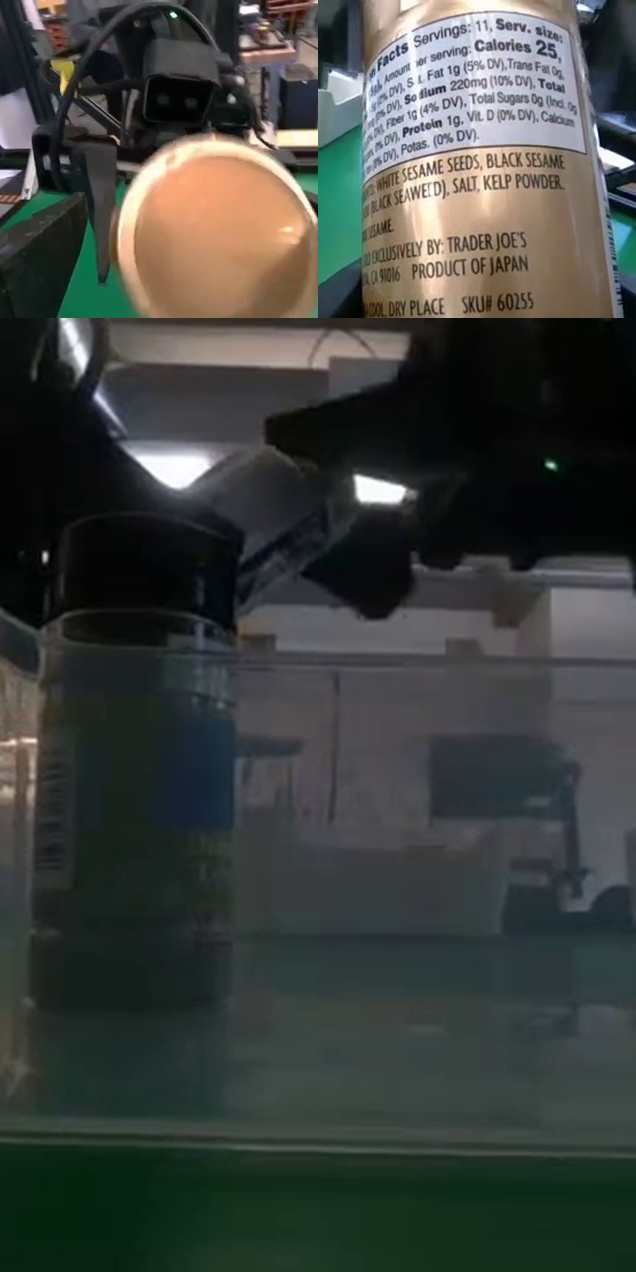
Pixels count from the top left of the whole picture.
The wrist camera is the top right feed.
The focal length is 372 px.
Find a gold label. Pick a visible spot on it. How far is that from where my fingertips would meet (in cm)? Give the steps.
Where the fingertips would meet: pixel (471, 275), depth: about 11.0 cm
Gold label: pixel (481, 196), depth: about 6.8 cm
Ahead = object depth - fingertip depth = 6.8 - 11.0 = -4.2 cm
Right of the fingertips: about -0.2 cm
Down from the fingertips: about -2.2 cm
Total distance = sqrt(ahead^2 + right^2 + down^2) = sqrt((-4.2)^2 + (-0.2)^2 + (-2.2)^2) = 4.7 cm
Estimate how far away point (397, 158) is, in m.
0.076
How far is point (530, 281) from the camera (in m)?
0.065
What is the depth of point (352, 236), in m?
0.357
